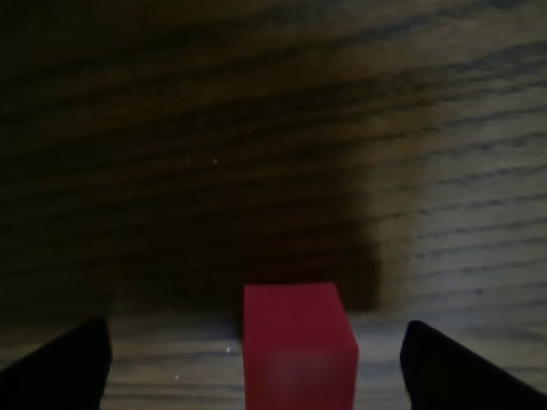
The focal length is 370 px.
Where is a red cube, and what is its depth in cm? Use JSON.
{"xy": [300, 345], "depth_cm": 8.1}
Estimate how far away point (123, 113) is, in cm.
8.9
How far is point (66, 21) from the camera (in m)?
0.08
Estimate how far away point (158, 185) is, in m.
0.10
